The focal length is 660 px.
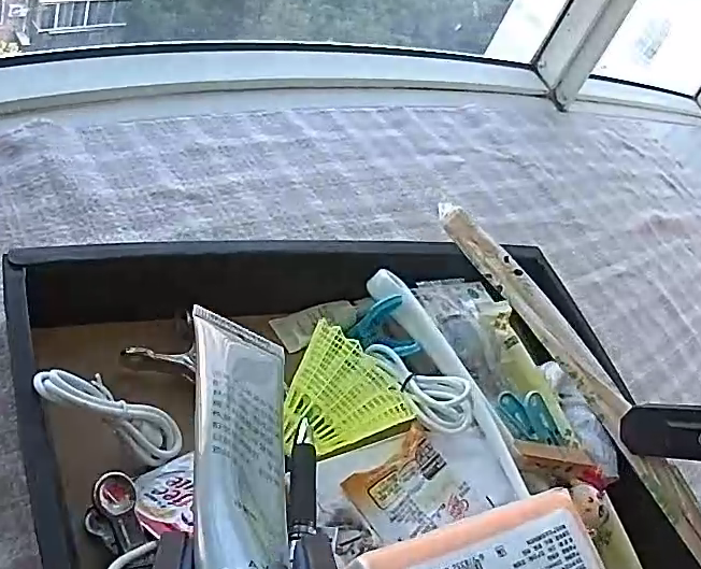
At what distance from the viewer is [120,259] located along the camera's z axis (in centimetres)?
30.4

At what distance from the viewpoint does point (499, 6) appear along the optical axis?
0.719 metres

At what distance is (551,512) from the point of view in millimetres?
247

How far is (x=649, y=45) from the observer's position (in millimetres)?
998

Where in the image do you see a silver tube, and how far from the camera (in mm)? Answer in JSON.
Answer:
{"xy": [239, 468], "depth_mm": 121}

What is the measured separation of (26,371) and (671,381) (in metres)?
0.492

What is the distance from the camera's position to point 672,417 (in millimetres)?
219

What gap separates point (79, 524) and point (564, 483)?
25.3 centimetres

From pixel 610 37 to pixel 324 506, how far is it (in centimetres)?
75.1

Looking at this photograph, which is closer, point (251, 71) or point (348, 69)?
point (251, 71)

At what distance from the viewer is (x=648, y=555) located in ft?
1.171

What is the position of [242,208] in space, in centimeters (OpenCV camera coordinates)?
(-7.1, -5.2, 43.7)

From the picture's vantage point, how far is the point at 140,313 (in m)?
0.332

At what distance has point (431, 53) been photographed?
718 mm

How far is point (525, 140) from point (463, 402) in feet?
1.569

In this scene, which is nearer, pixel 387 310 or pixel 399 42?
pixel 387 310

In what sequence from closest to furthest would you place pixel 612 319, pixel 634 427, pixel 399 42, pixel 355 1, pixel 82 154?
pixel 634 427
pixel 82 154
pixel 612 319
pixel 355 1
pixel 399 42

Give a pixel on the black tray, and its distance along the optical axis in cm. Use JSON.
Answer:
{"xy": [20, 327], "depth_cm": 25.5}

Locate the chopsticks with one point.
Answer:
[537,317]

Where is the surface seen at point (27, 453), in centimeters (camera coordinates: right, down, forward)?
(-12.0, 6.1, 22.0)
